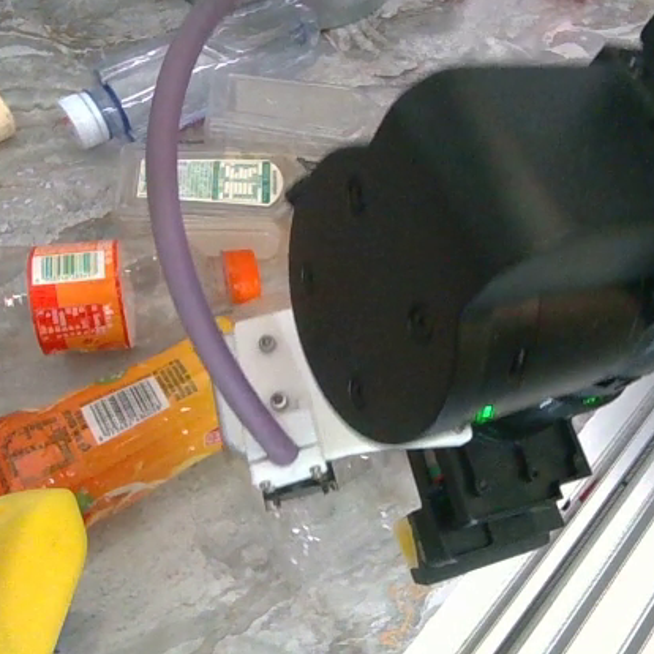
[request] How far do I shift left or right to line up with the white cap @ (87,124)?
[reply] Looks like 7.2in left.
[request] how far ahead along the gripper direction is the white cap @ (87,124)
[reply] It's 12.2in.
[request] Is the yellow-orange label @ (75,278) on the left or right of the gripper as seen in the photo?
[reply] left
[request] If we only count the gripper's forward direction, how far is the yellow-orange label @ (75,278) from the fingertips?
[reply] Roughly 8.0in.
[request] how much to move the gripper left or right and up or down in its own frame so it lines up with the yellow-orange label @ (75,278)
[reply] The gripper should go 6.0in left and 2.0in down.
